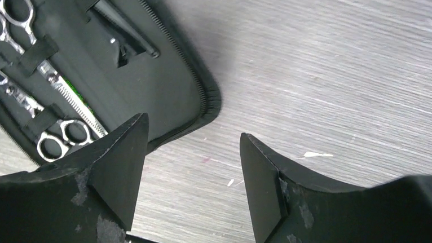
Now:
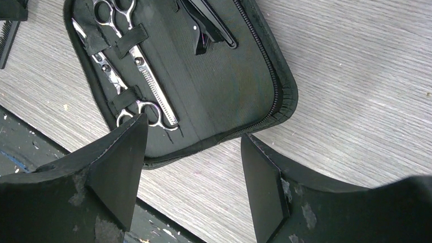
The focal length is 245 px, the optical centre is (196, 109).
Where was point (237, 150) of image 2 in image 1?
[174, 151]
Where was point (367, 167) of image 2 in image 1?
[282, 143]
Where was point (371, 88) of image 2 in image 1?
[277, 78]
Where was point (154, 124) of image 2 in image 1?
[83, 142]
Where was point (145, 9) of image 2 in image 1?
[49, 19]
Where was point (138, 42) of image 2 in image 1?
[47, 56]
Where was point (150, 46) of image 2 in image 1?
[62, 60]
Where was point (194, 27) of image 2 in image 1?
[112, 40]
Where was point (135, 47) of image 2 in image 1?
[45, 62]
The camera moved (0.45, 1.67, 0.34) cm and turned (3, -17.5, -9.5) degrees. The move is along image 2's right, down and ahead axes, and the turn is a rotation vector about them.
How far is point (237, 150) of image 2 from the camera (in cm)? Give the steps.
Same point in image 1: (174, 151)
Lens distortion: small
Without the rotation = (174, 151) rotated by (-3, 17.5, 9.5) degrees = (242, 167)
Disparity in y = 167 - 150 = 17 px
Pixels from centre = 167 - 109 = 58 px
Depth = (focal length * move down - pixels from centre * move ahead) / disparity = (245 * 1.67 - 58 * 0.34) / 17 = (409.15 - 19.72) / 17 = 389.43 / 17 = 22.9 cm
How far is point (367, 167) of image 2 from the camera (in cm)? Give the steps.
Same point in image 1: (282, 143)
Lens distortion: small
Without the rotation = (282, 143) rotated by (-3, 17.5, 9.5) degrees = (371, 187)
Disparity in y = 187 - 167 = 20 px
Pixels from centre = 187 - 109 = 78 px
Depth = (focal length * move down - pixels from centre * move ahead) / disparity = (245 * 1.67 - 78 * 0.34) / 20 = (409.15 - 26.52) / 20 = 382.63 / 20 = 19.1 cm
